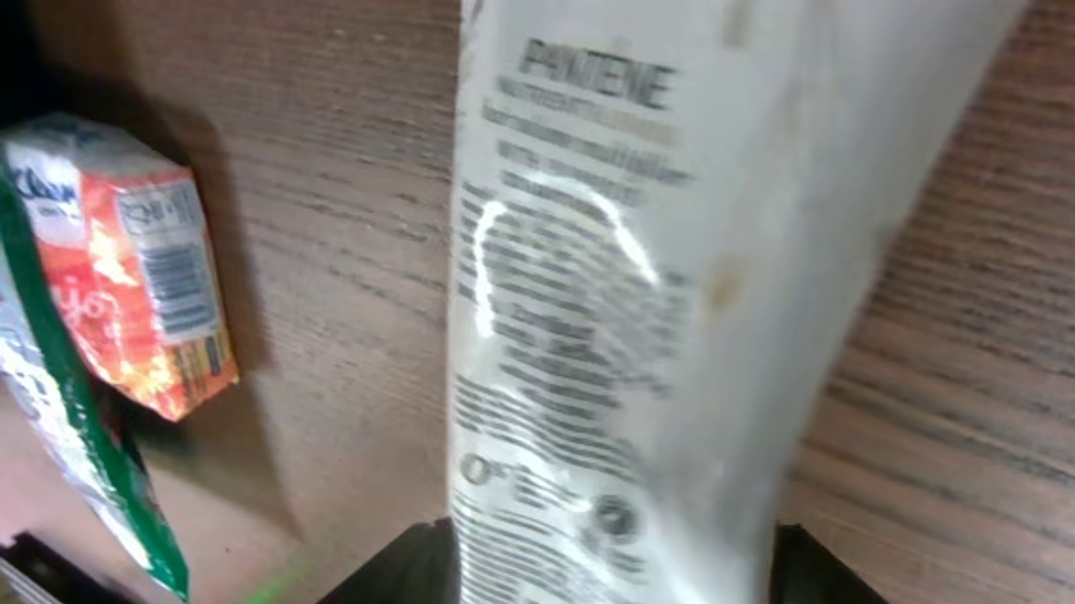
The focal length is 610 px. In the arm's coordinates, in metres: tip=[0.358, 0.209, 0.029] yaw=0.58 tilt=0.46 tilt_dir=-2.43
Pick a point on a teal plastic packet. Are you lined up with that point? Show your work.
Teal plastic packet: at (44, 369)
Going straight down, the gripper lands at: (604, 546)
Error right in the image ~ -0.170 m
Error up in the image ~ -0.010 m (measured in the arm's xy plane; from this camera angle, the point appears above the landing spot)
Image right, in the arm's axes = (cos(yaw), sin(yaw)) = (cos(0.58), sin(0.58)) = (0.836, 0.548)
Image up, in the arm's axes = (-sin(yaw), cos(yaw)) = (-0.548, 0.836)
Move = error right * image right + error up * image up = -0.170 * (0.836, 0.548) + (-0.010) * (-0.548, 0.836) = (-0.137, -0.102) m
Goal = tip + move = (0.358, 0.209) + (-0.137, -0.102) = (0.221, 0.107) m
Length of the move = sqrt((-0.137)**2 + (-0.102)**2) = 0.171 m
Lined up (within 0.02 m)? 0.171 >= 0.02, so no
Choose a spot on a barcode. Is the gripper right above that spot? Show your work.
Barcode: at (174, 264)
Going straight down, the gripper lands at: (604, 546)
Error right in the image ~ -0.138 m
Error up in the image ~ 0.017 m
Image right, in the arm's axes = (cos(yaw), sin(yaw)) = (cos(0.58), sin(0.58)) = (0.836, 0.548)
Image up, in the arm's axes = (-sin(yaw), cos(yaw)) = (-0.548, 0.836)
Move = error right * image right + error up * image up = -0.138 * (0.836, 0.548) + 0.017 * (-0.548, 0.836) = (-0.125, -0.061) m
Goal = tip + move = (0.358, 0.209) + (-0.125, -0.061) = (0.233, 0.148) m
Length of the move = sqrt((-0.125)**2 + (-0.061)**2) = 0.139 m
Lined up (within 0.02 m)? 0.139 >= 0.02, so no
